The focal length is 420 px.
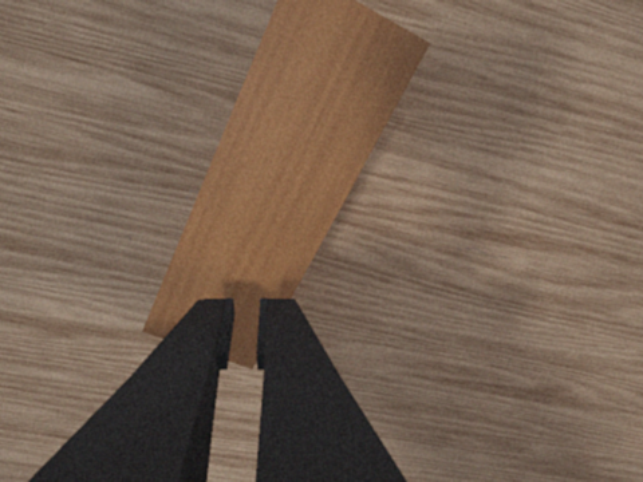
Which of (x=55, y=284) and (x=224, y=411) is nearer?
(x=55, y=284)

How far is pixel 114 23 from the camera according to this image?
11.0cm

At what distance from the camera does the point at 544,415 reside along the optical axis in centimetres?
18.9

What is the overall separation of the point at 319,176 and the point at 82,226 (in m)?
0.081

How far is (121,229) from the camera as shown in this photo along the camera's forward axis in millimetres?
132

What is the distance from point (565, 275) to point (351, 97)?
0.364ft

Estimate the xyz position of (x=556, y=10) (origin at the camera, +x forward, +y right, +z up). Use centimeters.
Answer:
(12.5, 6.5, 6.5)

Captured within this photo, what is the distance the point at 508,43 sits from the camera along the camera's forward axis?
0.415ft

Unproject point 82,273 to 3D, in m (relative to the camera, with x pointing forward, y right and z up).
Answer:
(0.137, -0.082, -0.011)

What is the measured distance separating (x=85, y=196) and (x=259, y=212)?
0.061 meters

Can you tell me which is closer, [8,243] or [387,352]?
[8,243]

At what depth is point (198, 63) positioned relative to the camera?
0.383 feet

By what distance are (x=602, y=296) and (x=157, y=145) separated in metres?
0.167

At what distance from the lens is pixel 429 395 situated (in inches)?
6.97

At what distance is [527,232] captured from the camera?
0.500 ft

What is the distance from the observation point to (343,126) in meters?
0.104
